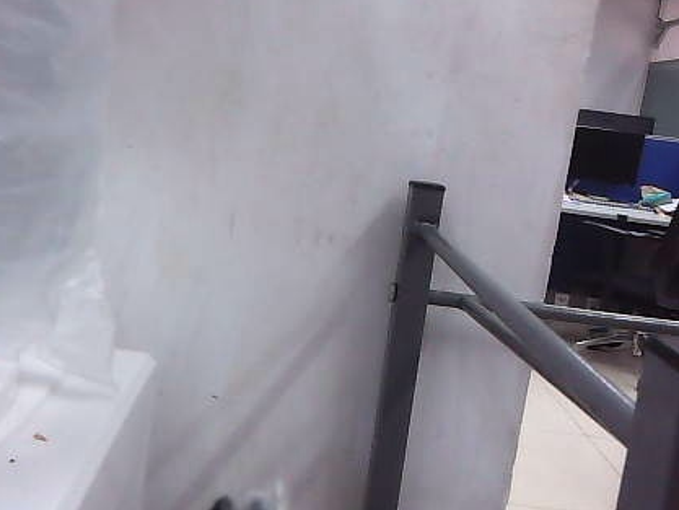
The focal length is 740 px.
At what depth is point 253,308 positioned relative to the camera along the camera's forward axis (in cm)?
48.9

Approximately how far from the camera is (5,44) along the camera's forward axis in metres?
0.247

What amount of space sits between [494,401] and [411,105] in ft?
0.679

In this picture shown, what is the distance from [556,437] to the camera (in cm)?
297.2

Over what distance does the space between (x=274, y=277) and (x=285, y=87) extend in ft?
0.406

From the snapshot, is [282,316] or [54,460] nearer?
[54,460]

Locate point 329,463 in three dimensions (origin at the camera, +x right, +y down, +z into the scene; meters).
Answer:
(-0.007, 0.142, 0.516)

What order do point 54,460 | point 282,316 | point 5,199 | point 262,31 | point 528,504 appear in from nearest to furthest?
point 5,199 → point 54,460 → point 262,31 → point 282,316 → point 528,504

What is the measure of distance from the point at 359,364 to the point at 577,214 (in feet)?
14.400

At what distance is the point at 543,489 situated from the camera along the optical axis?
254.9 centimetres

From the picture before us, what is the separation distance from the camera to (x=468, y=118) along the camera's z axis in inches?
18.53

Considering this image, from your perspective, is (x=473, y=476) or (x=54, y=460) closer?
(x=54, y=460)

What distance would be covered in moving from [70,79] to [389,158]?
0.774 feet

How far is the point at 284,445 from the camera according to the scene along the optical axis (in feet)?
1.677

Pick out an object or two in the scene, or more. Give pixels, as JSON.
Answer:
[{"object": "grey metal rail", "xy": [503, 328]}]

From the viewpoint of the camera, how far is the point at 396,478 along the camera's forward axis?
0.493 m

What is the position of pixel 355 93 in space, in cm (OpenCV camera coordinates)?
(1.0, -10.2, 46.2)

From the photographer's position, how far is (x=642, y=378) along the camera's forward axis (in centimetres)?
16.4
